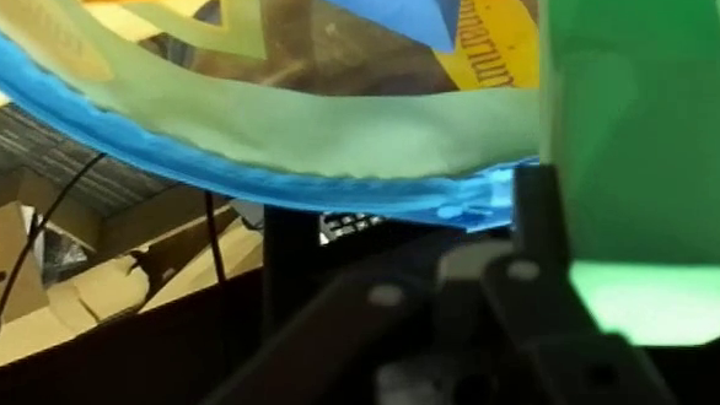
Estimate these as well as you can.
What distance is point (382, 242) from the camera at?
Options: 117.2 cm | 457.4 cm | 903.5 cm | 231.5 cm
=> 117.2 cm
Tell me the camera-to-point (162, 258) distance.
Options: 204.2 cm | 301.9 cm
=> 204.2 cm
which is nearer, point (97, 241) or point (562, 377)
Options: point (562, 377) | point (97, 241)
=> point (562, 377)
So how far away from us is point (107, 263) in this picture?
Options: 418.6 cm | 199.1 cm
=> 199.1 cm
